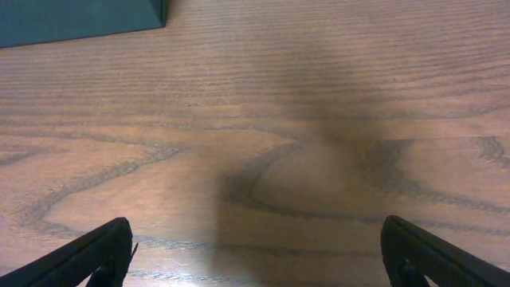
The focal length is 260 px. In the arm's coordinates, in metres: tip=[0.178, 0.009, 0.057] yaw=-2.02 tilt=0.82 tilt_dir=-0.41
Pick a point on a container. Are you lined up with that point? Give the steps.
Container: at (80, 20)
Spot straight below the gripper: (258, 242)
Gap right in the image ≈ -0.139 m
Gap up in the image ≈ 0.163 m
Image right, in the arm's axes = (cos(yaw), sin(yaw)) = (cos(-2.02), sin(-2.02)) = (-0.434, -0.901)
Image up, in the arm's axes = (-sin(yaw), cos(yaw)) = (0.901, -0.434)
Move = gap right × image right + gap up × image up = -0.139 × (-0.434, -0.901) + 0.163 × (0.901, -0.434) = (0.207, 0.054) m
Target = tip + move = (0.178, 0.009) + (0.207, 0.054) = (0.385, 0.063) m
Distance to move = √(0.207² + 0.054²) = 0.214 m
Lined up (within 0.02 m)? 0.214 ≥ 0.02, so no
